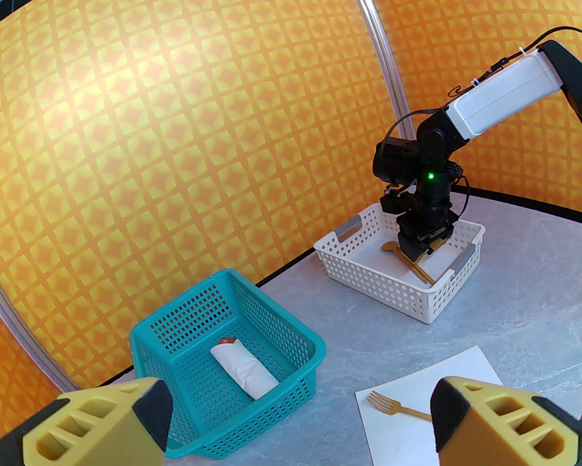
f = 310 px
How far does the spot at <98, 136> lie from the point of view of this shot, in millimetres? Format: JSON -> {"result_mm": 479}
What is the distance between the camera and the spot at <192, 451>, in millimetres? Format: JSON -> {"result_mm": 273}
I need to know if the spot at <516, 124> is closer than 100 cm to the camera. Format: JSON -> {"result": true}
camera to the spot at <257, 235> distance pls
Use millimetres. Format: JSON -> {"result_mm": 724}
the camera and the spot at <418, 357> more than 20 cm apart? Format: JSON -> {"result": true}
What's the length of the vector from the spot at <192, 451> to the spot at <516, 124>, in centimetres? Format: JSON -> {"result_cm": 92.4}
